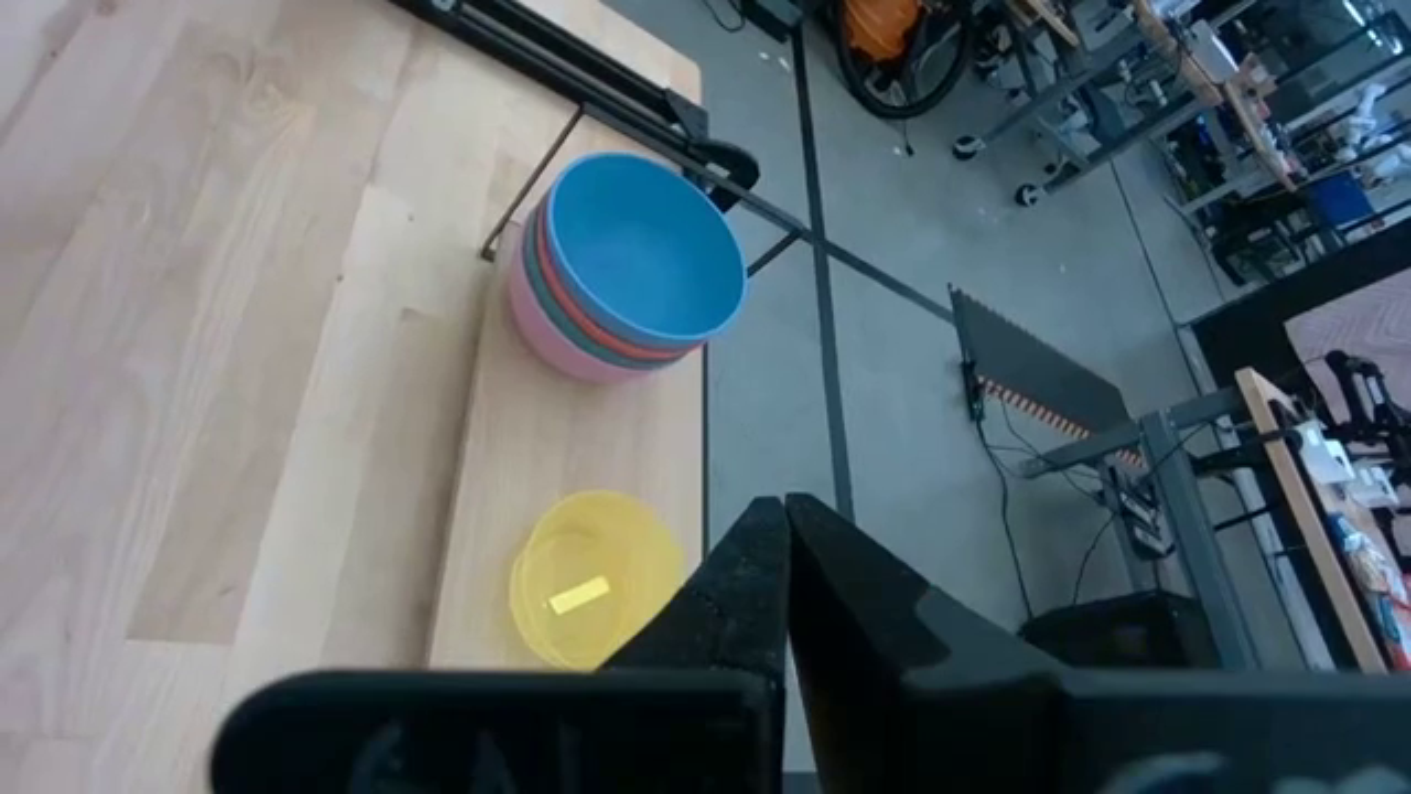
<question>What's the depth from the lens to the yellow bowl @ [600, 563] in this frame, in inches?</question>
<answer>Close to 19.6 in.</answer>
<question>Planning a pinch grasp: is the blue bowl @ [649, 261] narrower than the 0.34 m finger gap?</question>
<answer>Yes.</answer>
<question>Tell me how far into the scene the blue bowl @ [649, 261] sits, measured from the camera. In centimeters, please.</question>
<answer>53.7 cm.</answer>
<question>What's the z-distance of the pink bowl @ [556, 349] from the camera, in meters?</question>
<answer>Close to 0.484 m.</answer>
